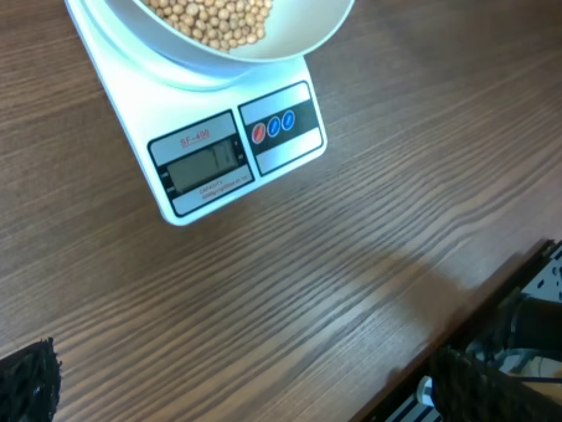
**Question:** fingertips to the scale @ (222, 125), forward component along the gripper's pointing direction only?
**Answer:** 21.3 centimetres

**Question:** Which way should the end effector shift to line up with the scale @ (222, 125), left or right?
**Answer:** left

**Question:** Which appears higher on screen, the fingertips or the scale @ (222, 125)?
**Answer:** the scale @ (222, 125)

